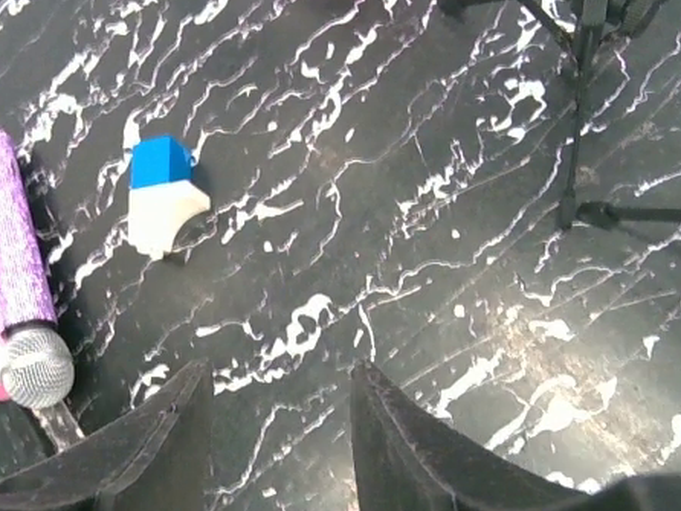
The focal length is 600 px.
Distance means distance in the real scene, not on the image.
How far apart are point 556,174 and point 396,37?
148 millimetres

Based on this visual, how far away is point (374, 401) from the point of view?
11.2 centimetres

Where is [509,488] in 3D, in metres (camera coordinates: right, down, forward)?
(0.020, 0.028, 0.072)

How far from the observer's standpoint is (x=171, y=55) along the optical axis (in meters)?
0.482

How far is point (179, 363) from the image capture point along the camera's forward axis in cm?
41.2

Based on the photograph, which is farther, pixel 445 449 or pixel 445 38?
pixel 445 38

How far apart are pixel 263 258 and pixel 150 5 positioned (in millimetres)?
252

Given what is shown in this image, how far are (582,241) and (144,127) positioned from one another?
1.082ft

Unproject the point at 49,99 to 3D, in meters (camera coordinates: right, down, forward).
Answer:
(-0.253, -0.136, 0.508)

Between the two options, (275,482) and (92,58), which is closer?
(275,482)

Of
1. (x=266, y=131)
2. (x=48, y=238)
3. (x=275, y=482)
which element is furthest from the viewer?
(x=48, y=238)

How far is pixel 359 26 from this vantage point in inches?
17.35

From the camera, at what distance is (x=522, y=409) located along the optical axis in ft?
1.141

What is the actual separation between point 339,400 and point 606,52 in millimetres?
270

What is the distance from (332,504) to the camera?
0.361m

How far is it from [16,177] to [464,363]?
38.0cm

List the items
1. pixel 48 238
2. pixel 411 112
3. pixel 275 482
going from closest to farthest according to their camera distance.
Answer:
1. pixel 275 482
2. pixel 411 112
3. pixel 48 238

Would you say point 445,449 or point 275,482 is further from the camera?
point 275,482

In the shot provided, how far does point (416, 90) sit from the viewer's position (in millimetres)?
416

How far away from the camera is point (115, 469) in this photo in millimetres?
76

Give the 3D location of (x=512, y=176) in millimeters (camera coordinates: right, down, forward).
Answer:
(105, -48, 384)

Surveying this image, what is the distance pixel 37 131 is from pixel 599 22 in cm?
43.3

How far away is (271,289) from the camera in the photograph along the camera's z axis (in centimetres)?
40.8
